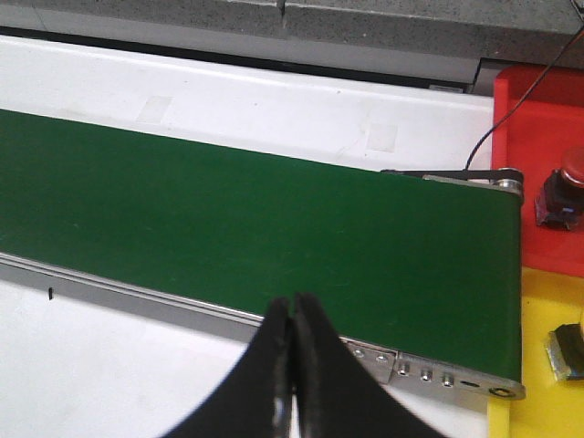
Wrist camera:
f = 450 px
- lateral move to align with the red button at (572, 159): 22.1cm to the right
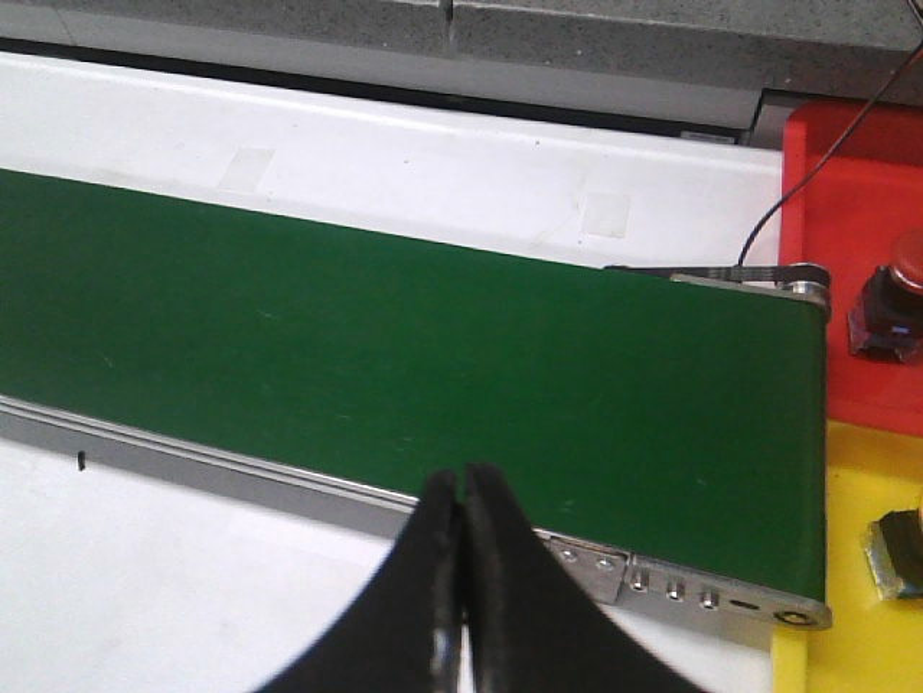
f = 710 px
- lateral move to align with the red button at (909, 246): 22.3cm to the right
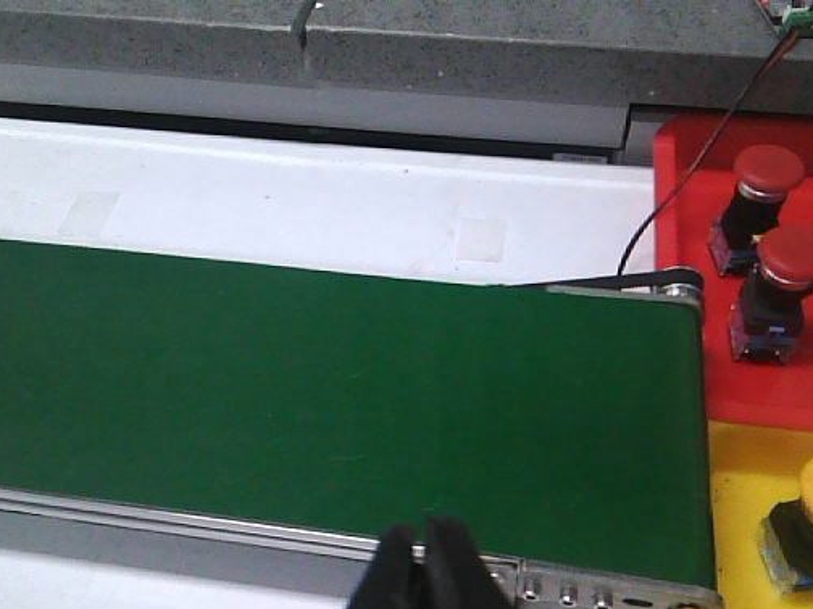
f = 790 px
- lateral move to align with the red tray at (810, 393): 21.3cm to the right
